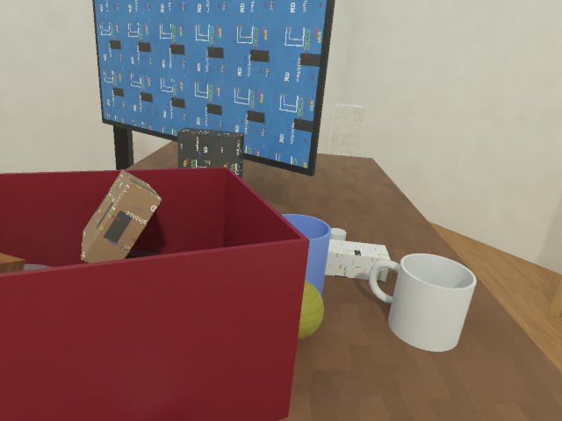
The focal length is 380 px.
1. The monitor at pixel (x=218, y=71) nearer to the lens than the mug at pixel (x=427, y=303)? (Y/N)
N
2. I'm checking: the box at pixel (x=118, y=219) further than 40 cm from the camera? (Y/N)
N
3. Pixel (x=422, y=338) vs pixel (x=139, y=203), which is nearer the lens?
Pixel (x=139, y=203)
